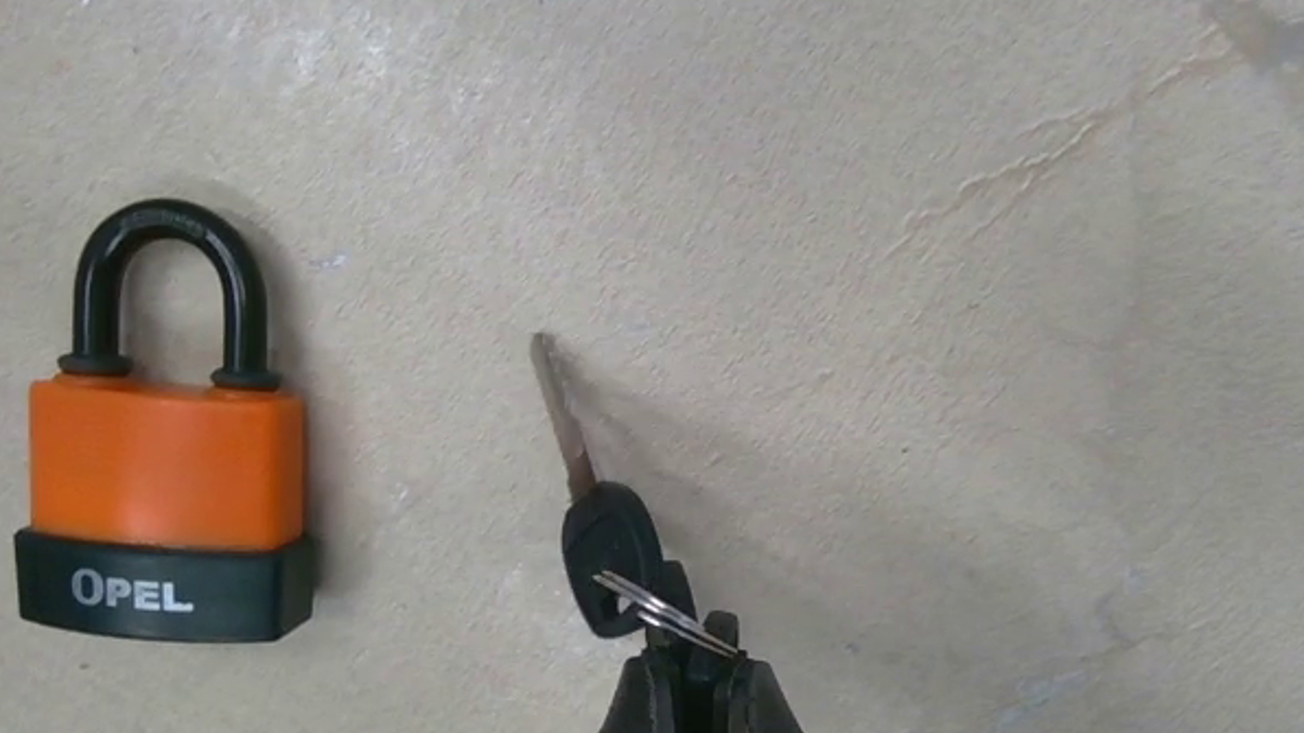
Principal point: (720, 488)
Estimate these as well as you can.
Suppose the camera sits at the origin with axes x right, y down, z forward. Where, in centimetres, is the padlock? [-9.1, 1.1, 15.4]
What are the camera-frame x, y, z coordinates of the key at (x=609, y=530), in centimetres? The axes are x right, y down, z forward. [-1.8, 0.7, 15.1]
